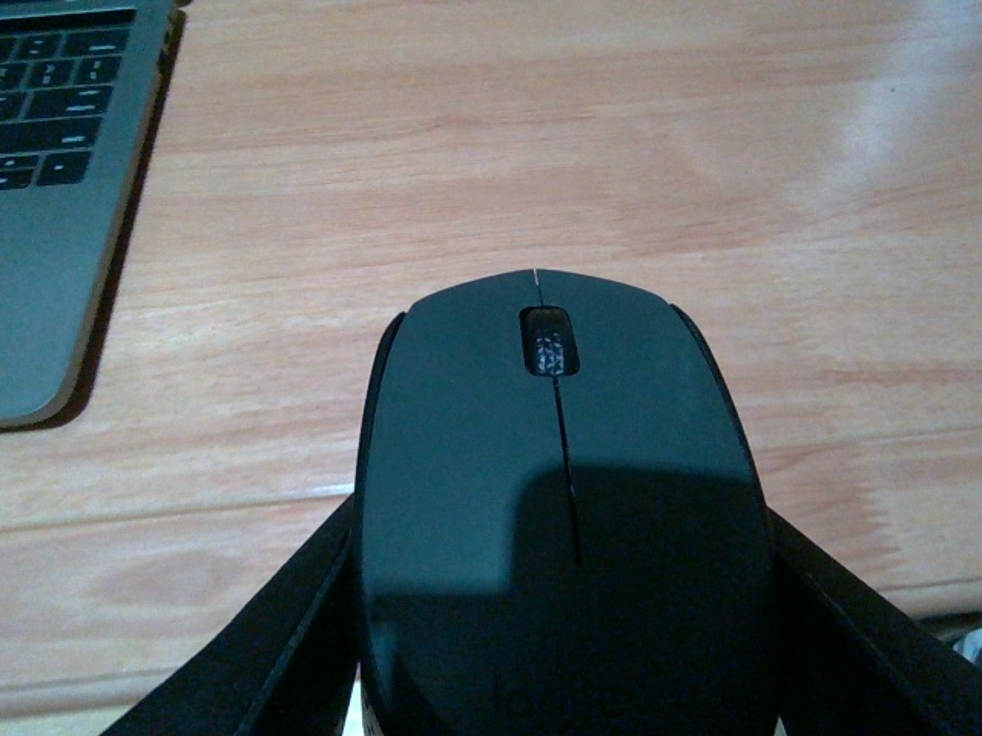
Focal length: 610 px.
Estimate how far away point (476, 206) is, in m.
0.21
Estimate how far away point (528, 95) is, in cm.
23.2
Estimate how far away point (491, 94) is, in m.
0.23
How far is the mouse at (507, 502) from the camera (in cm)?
8.2
